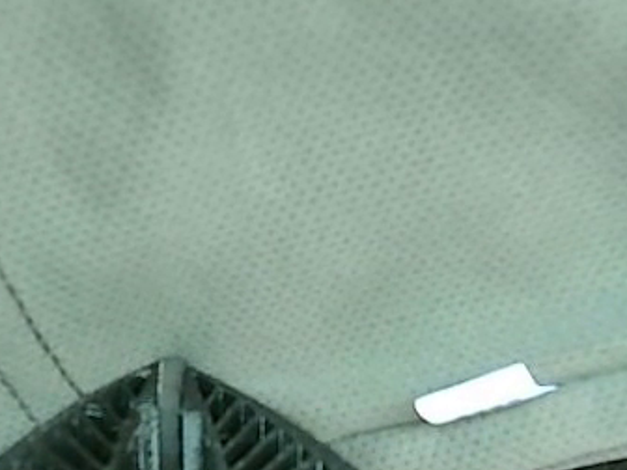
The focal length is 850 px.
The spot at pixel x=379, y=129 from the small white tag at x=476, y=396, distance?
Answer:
My estimate is 4.9 centimeters.
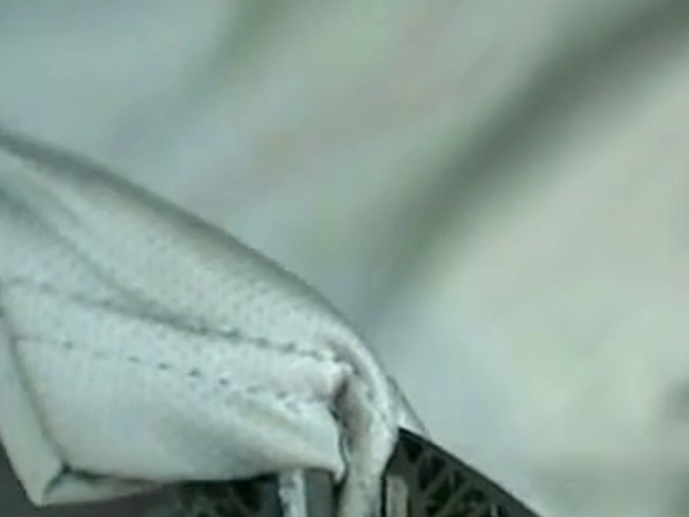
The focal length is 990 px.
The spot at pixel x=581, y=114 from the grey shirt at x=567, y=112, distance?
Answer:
My estimate is 0.2 centimeters.
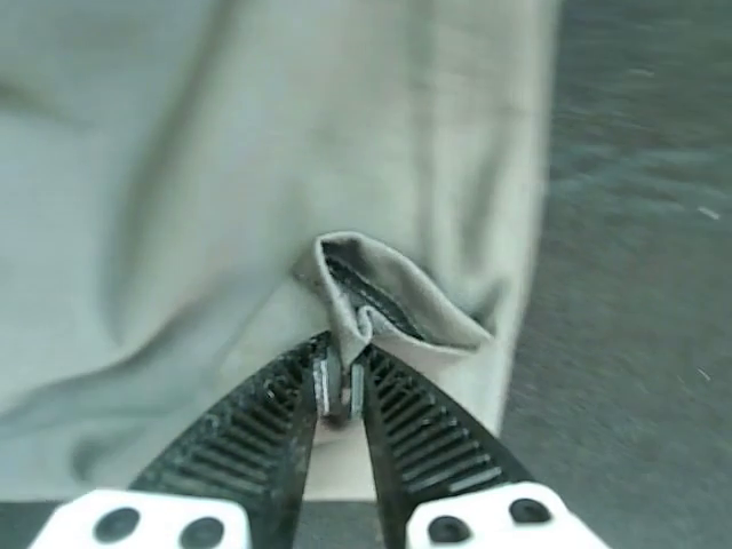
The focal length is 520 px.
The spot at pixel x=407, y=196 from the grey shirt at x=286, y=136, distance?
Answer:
My estimate is 3.3 centimeters.
